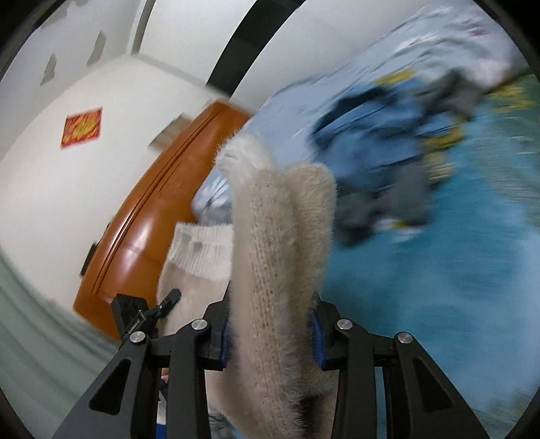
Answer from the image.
Distance between the orange wooden headboard seen at (x=152, y=209) and the spot at (x=340, y=143) please -> Approximately 91.3 centimetres.
Roughly how much farther back than the spot at (x=422, y=131) is the orange wooden headboard seen at (x=152, y=209)? -> Approximately 65.0 centimetres.
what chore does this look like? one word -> tidying
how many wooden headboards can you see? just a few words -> just one
Estimate the true distance between the spot at (x=438, y=292) and the spot at (x=101, y=161). -> Approximately 170.8 centimetres.
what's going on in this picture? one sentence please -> a gripper with black fingers is holding up a bunched beige cloth in a tilted view of a bedroom, with a blue bed, some dark blue and grey fabric on it, and a brown wooden headboard behind.
